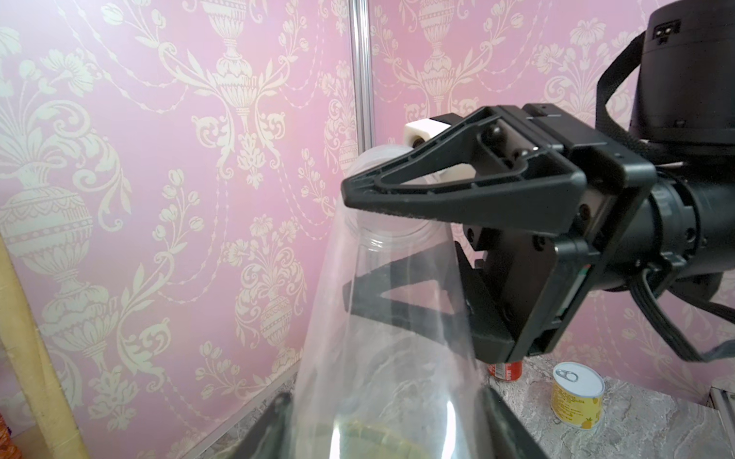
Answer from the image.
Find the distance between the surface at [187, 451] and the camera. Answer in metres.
0.577 m

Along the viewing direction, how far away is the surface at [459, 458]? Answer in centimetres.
7.3 cm

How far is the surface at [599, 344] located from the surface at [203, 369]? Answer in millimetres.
764 mm

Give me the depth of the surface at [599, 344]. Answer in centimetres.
65.3 cm

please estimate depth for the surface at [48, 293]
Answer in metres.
0.420 m

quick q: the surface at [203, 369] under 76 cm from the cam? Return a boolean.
true

